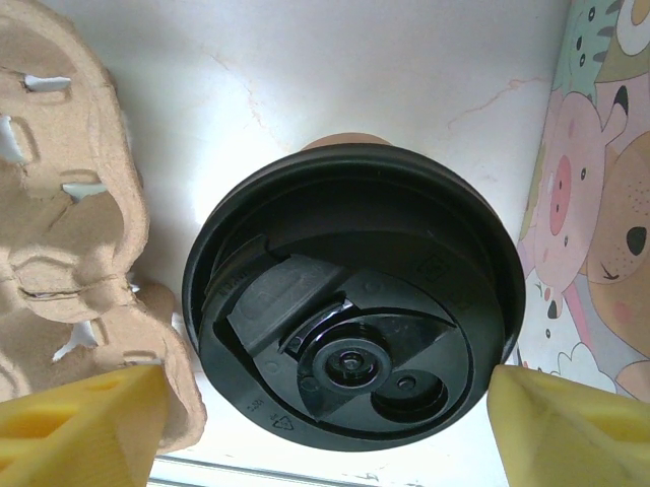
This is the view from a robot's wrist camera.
In the end effector frame, what up/down move lines me up with the takeout coffee at (350, 315)? Up: 0.019 m
Can you see if the paper bag at (599, 202) is left of the fingertips? (yes/no) No
In the direction the gripper is pointing, how far off is the paper bag at (599, 202)? Around 0.036 m
Is the takeout coffee at (350, 315) left or right of the gripper, and by how much? Right: 0.005 m
Along the viewing direction, how far away is the takeout coffee at (350, 315)? Around 0.088 m
